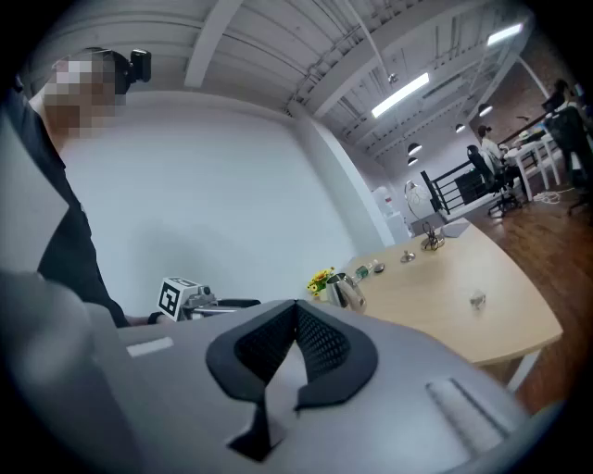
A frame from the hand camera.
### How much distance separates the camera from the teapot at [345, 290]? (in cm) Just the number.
49.5

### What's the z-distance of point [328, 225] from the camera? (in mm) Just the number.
1297

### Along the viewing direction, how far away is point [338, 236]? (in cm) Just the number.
133.7

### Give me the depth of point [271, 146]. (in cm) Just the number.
122.0

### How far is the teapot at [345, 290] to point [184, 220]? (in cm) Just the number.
79.8

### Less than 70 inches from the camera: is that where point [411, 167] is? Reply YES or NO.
NO

